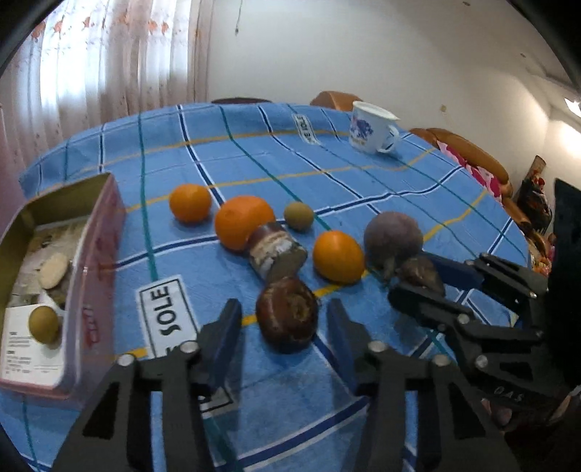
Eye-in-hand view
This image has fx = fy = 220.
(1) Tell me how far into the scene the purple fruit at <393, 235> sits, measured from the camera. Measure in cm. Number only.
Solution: 15
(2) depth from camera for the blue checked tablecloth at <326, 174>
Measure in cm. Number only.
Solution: 29
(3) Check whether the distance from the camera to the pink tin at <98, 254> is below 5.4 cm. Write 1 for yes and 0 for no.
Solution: 0
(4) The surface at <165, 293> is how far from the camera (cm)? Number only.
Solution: 13
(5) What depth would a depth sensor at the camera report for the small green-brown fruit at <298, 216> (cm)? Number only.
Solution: 19
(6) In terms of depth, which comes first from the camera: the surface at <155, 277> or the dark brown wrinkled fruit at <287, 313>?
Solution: dark brown wrinkled fruit at <287, 313>
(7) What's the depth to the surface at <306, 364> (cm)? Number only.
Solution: 11
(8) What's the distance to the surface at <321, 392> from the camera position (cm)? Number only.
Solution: 10
